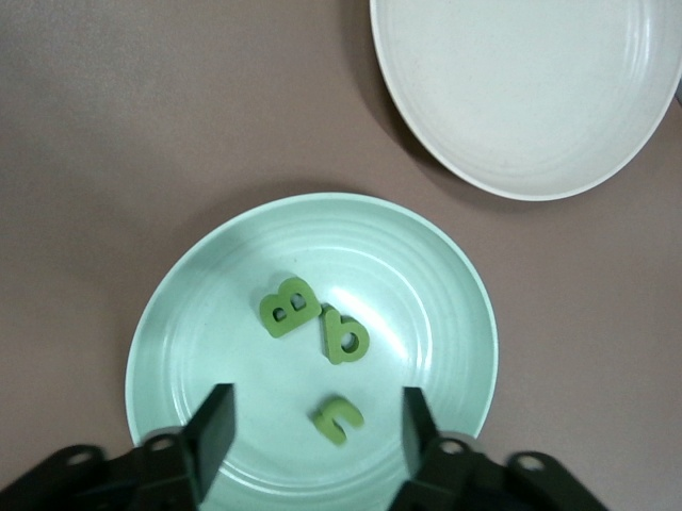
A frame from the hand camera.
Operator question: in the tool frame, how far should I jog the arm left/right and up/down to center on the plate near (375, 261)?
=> Go 2.8 cm right and 5.6 cm up.
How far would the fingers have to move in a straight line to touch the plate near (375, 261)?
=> The gap is 9.4 cm.
